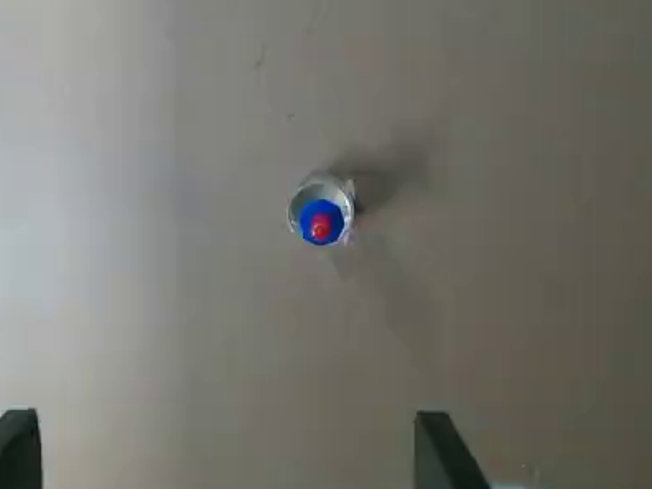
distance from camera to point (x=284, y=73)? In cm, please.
~56 centimetres
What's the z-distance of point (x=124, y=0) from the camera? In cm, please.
~54 centimetres
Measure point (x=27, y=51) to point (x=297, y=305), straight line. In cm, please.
~34 centimetres
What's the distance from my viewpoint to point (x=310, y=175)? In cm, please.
~58 centimetres
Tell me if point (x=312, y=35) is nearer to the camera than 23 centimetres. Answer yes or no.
no
